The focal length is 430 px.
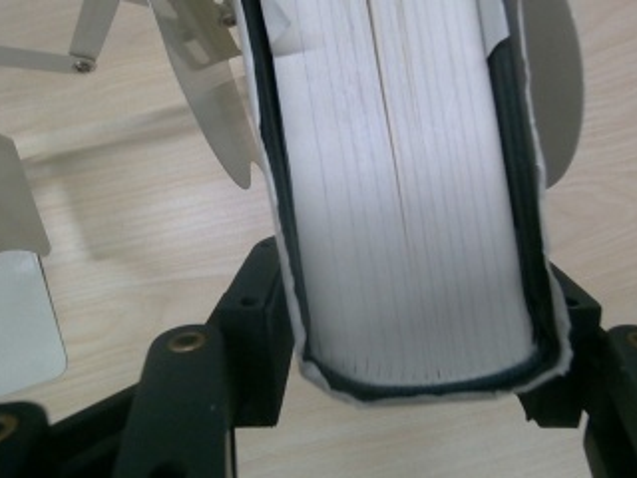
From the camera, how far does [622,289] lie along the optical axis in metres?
0.263

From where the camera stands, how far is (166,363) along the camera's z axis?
6.7cm

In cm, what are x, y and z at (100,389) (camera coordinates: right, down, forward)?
(-13.4, 9.3, 27.4)

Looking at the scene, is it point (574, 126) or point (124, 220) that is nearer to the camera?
point (574, 126)

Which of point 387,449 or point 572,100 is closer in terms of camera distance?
point 572,100

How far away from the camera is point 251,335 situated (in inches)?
2.98

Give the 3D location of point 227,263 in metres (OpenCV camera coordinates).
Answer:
(-0.056, 0.016, 0.276)

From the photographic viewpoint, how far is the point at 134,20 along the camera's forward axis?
29.4 centimetres

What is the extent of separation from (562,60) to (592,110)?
20.9 centimetres

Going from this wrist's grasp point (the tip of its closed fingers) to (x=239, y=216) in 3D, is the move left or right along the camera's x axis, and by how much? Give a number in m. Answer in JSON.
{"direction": "left", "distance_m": 0.066}

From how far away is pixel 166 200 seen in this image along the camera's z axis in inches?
11.10

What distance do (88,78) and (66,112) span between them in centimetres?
2.6

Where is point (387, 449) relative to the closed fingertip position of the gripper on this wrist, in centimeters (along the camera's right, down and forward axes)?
(2.5, 12.1, 14.9)

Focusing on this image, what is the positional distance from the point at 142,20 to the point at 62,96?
72 millimetres

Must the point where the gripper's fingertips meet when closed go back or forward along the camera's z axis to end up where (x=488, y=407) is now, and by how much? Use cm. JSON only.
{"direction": "forward", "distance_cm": 14.8}

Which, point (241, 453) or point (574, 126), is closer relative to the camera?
point (574, 126)

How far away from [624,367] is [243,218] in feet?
0.784

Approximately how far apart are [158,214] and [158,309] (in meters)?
0.060

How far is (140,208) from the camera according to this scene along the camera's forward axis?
28.2cm

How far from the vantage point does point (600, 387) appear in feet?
0.223

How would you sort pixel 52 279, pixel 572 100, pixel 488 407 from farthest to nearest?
pixel 52 279, pixel 488 407, pixel 572 100

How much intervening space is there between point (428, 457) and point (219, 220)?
0.196m

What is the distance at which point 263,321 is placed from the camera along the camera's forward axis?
0.075 metres

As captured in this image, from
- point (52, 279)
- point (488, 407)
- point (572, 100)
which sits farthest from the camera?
point (52, 279)

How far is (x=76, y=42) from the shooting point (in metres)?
0.219

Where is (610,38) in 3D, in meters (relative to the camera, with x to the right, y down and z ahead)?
(0.197, -0.135, 0.277)

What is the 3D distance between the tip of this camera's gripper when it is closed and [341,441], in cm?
19.1
